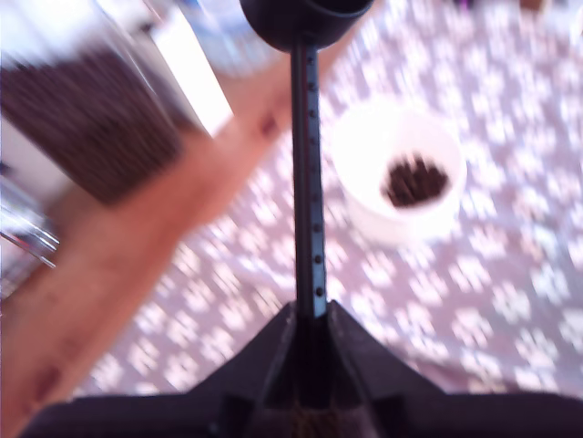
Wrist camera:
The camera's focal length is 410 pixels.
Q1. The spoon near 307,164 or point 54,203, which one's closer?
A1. Pretty sure it's the spoon near 307,164.

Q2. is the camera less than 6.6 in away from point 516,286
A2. No

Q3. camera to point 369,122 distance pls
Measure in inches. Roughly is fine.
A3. Looks like 16 in.

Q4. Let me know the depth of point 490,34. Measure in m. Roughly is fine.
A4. Roughly 0.50 m.

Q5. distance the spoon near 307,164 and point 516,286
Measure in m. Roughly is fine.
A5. About 0.32 m apart.

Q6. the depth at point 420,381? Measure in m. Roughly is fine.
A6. Close to 0.08 m.

